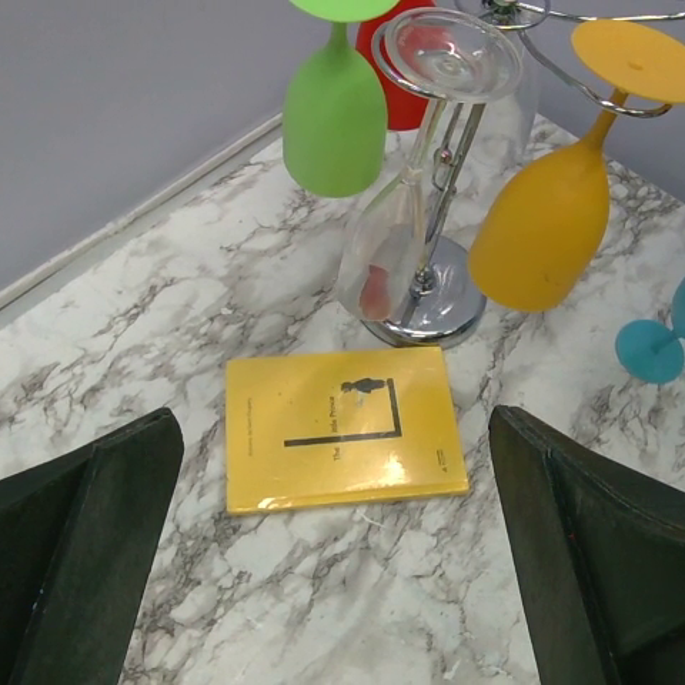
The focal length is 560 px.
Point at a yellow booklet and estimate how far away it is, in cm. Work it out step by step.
Location: (343, 427)
Endpoints: (227, 437), (454, 419)
Apparent size = √((454 − 227)² + (437 − 419)²) = 228 px
Actual size ≈ 21.2 cm
Distance = focal length × actual size / apparent size = 560 × 21.2 / 228 = 52.1 cm
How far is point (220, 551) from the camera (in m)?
0.478
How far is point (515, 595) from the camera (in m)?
0.479
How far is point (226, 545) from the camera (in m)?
0.481
